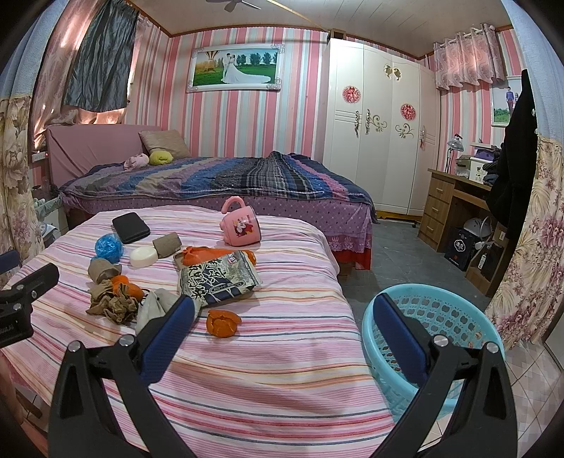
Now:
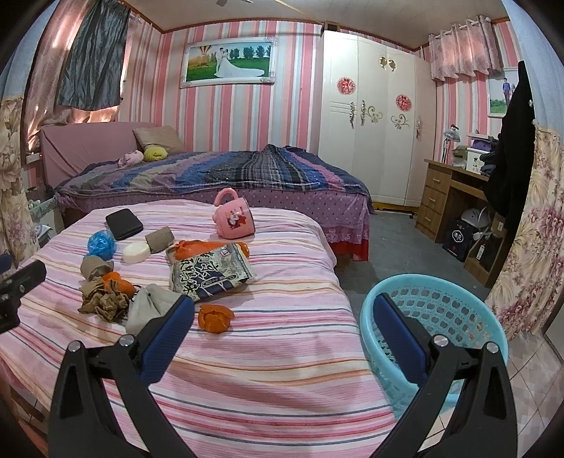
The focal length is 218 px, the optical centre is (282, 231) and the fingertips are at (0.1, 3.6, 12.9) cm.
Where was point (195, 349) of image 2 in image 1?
[203, 352]
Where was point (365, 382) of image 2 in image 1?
[365, 386]
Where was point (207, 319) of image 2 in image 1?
[216, 324]
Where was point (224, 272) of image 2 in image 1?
[231, 279]
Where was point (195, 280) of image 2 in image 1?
[203, 286]
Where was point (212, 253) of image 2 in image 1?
[220, 260]
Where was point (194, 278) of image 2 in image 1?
[202, 284]
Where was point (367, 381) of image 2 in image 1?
[368, 385]
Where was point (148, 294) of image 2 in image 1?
[157, 298]
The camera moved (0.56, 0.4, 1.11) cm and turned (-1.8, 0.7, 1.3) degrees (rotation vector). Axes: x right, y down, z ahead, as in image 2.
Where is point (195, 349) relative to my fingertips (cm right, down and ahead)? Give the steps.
Match in image 1: (203, 352)
Lens distortion: too large to triangulate
Estimated depth: about 19.3 cm
Right of the camera: about -9.2 cm
Down from the camera: about 12.5 cm
Offset = (right, down, depth) - fingertips = (-9.2, 12.5, 19.3) - (0.1, 3.6, 12.9) = (-9.3, 8.9, 6.4) cm
If I closed now, would that point be between the fingertips? no
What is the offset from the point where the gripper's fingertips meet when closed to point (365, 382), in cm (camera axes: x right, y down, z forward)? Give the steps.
Match in image 1: (365, 386)
Lens distortion: too large to triangulate
Estimated depth: about 16.4 cm
Right of the camera: about 8.1 cm
Down from the camera: about 14.8 cm
Offset = (right, down, depth) - fingertips = (8.1, 14.8, 16.4) - (0.1, 3.6, 12.9) = (8.0, 11.2, 3.5) cm
If I closed now, would that point be between the fingertips? no
